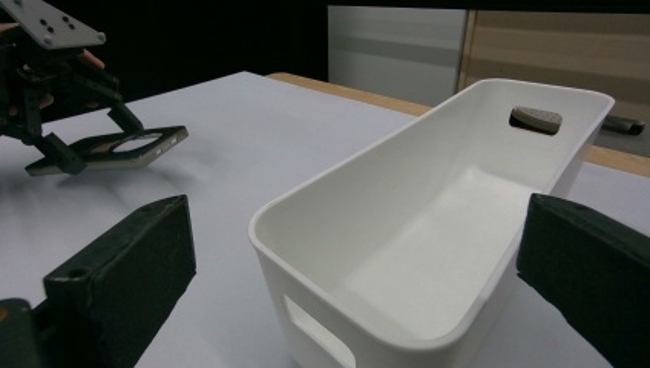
Out of the point at [515, 336] and the white bin located at [428, 253], which is closer in?
=> The point at [515, 336].
the camera and the point at [502, 36] more than 3 metres apart?
=> Nope.
Depth check: is the point at [198, 229] in front of the point at [330, 212] from the camera's point of view?
=> Nope.
Estimate the true distance between the point at [431, 184] and the point at [290, 353].
=> 0.178 metres.
Distance from the white bin located at [428, 253] to the point at [515, 336]?
=> 0.077 metres.
How far apart are the point at [330, 212] and the point at [198, 229] in real space, point to point?
=> 0.152 metres.
Are the camera and the point at [540, 52] separated by more than 3 metres?
=> Nope.
